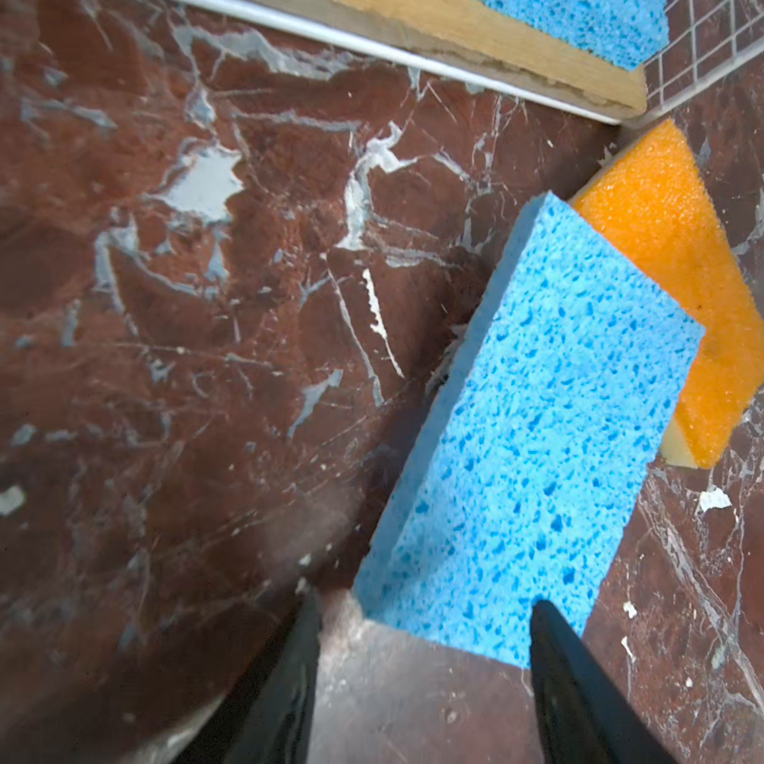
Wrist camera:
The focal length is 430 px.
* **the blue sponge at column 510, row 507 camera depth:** 124 mm.
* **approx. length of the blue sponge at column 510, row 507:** 119 mm.
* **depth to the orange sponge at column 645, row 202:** 162 mm.
